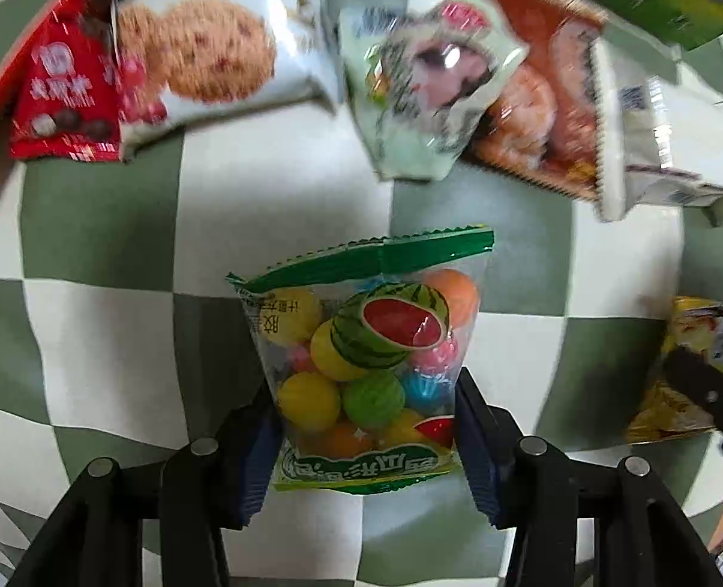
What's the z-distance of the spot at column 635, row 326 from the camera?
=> Roughly 137 millimetres.
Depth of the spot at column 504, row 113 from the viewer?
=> Roughly 113 millimetres.
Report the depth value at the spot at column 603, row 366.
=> Roughly 139 millimetres.
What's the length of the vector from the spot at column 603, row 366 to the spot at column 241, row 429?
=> Roughly 150 millimetres.
